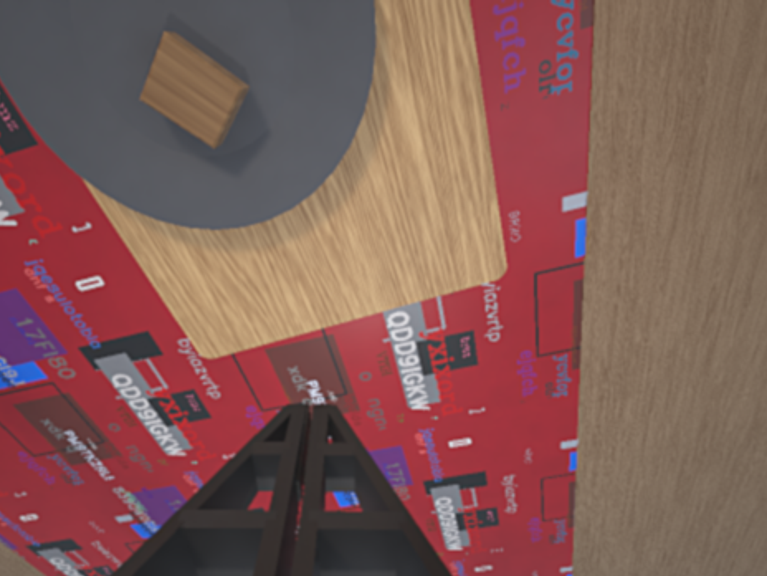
I need to know whether the block near column 192, row 90 is less than 400 millimeters from the hand's fingertips. (Y/N)
Answer: Y
Where is the plate near column 147, row 156 left-right relative to the gripper fingers, and how far?
Answer: It comes to 127 millimeters to the left.
Estimate the straight-line distance from the gripper tips to the spot at pixel column 554, row 452.
Answer: It measures 423 millimeters.
Say whether the arm needs to shift left or right to align with the spot at pixel column 541, row 472.
Answer: Right, I think.
does the gripper need to shift left to line up with the spot at pixel column 47, row 42
(Y/N)
Answer: Y
How much further along its pointing direction must the tool tip go to reach the level of the spot at pixel column 47, row 42?
Answer: Looks like 210 millimeters.
